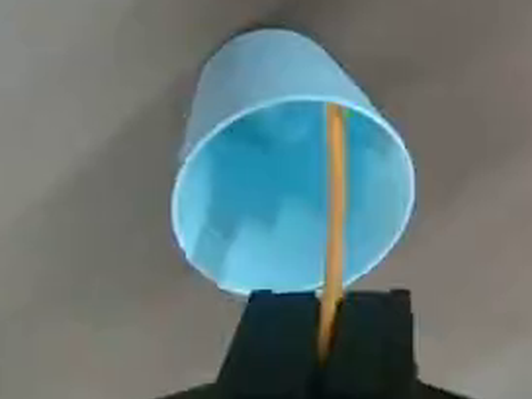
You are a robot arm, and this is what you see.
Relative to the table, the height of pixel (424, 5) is 0.0 inches.
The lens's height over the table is 10.8 inches.
